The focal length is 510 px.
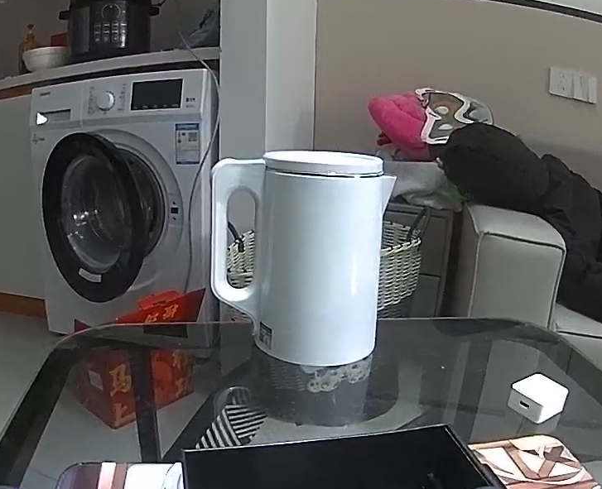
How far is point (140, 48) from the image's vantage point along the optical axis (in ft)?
4.861

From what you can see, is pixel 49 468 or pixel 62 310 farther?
pixel 62 310

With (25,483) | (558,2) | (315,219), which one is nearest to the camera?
(25,483)

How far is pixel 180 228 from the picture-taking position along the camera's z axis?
133.8cm

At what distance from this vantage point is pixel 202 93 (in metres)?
1.244

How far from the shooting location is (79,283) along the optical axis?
1.354m

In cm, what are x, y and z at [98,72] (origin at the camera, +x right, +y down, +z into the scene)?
(-56.7, -52.5, 134.6)

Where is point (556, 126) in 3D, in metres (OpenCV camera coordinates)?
(0.852, -0.428, 1.530)

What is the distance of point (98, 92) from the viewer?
1.298 metres

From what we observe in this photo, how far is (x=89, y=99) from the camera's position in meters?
1.307

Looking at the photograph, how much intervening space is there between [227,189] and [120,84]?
3.059 ft

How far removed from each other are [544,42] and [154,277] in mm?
1466

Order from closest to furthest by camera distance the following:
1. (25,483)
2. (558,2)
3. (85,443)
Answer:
(25,483), (85,443), (558,2)

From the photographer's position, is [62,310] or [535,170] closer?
[535,170]

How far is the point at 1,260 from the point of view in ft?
5.492

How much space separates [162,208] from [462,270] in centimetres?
78.3

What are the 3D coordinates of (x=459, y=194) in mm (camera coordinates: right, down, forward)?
(424, -143, 1316)

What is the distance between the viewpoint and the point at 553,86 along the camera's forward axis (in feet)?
4.937

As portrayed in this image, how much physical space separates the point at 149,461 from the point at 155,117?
107.1 cm

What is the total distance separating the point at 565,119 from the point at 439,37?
1.619 feet

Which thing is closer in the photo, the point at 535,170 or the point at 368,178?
the point at 368,178

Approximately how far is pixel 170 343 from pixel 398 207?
0.925 metres

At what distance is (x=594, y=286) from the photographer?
96.1 centimetres
